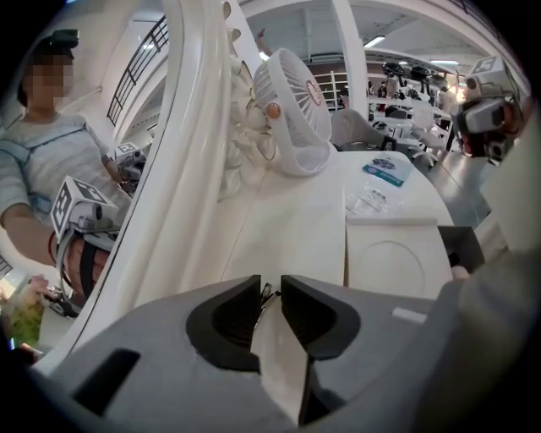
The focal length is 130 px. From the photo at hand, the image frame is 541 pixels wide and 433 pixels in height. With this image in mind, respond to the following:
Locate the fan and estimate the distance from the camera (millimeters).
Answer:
(292, 110), 112 millimeters

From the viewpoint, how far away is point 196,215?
0.09 metres

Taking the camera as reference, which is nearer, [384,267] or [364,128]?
[384,267]

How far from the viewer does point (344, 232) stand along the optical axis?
0.13 m

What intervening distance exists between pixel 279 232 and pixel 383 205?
9.52 inches

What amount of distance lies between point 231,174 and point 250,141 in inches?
2.65

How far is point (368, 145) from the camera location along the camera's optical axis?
0.85 m

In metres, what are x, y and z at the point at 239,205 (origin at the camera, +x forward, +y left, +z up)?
(0.156, 0.038, 0.009)

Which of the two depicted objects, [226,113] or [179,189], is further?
[226,113]

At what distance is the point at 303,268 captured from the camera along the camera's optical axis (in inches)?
4.58

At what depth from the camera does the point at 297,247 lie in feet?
0.43

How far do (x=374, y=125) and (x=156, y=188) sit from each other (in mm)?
2634

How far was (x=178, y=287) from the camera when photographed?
6.8 centimetres

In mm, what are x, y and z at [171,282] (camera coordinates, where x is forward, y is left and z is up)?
(63, 63, -44)

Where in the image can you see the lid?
[393, 262]

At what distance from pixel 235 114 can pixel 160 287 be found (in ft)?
0.63

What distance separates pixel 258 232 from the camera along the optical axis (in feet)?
0.51

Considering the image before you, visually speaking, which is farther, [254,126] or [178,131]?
[254,126]

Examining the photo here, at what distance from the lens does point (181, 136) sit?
0.07 metres
